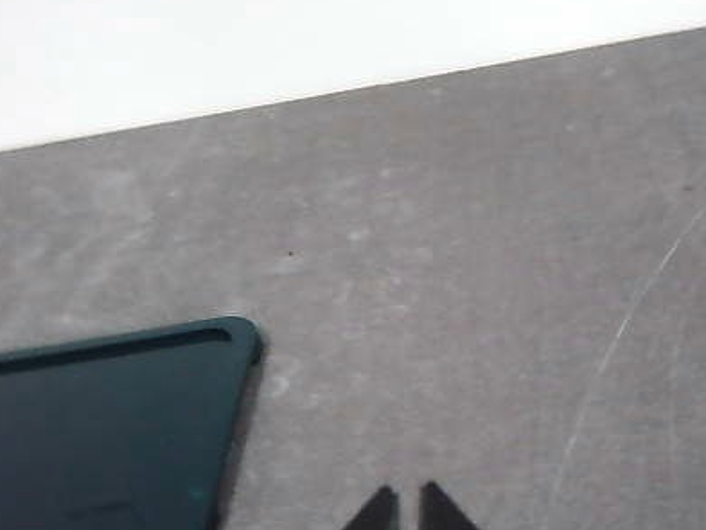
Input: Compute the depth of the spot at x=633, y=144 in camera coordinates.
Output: 50.1cm
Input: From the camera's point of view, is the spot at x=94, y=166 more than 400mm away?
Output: yes
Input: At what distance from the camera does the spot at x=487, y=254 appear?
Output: 42.2cm
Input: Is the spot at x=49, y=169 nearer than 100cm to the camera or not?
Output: yes
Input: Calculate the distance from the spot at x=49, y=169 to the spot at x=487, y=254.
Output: 42.3cm
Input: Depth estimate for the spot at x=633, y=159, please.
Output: 48.3cm
